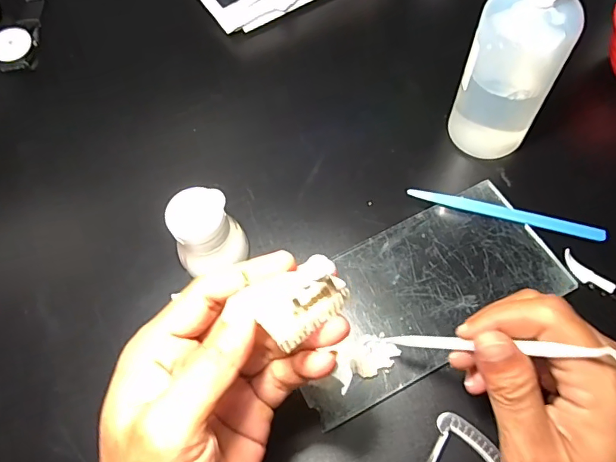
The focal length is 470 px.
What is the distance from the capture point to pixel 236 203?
374 millimetres

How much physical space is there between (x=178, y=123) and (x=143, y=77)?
0.251ft

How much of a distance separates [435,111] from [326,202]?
0.413 feet

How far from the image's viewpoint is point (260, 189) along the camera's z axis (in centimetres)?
38.2

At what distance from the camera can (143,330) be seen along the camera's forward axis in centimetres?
22.1

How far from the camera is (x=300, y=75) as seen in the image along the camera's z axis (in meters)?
0.446

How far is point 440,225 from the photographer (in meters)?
0.354

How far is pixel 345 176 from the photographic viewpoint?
0.384 metres

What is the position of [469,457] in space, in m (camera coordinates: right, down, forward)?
(0.098, 0.137, 0.287)

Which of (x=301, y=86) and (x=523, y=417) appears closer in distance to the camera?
(x=523, y=417)

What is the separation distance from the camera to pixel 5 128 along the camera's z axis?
0.432 meters

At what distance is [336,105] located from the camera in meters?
0.419

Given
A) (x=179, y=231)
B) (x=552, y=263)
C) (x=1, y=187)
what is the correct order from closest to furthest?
(x=179, y=231) < (x=552, y=263) < (x=1, y=187)

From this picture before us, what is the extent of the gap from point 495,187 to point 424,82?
12.5cm

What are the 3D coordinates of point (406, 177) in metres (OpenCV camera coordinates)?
(0.078, -0.043, 0.375)

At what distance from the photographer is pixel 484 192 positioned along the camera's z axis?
36.4 centimetres

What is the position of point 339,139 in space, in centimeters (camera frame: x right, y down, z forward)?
(2.7, -7.8, 40.0)

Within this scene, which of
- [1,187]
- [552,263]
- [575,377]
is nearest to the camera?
[575,377]

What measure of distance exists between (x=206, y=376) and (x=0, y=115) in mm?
380

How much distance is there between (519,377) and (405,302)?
0.388ft

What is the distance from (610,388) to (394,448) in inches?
5.35

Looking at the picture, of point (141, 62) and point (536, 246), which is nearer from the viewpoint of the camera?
point (536, 246)

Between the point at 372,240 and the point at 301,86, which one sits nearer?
the point at 372,240
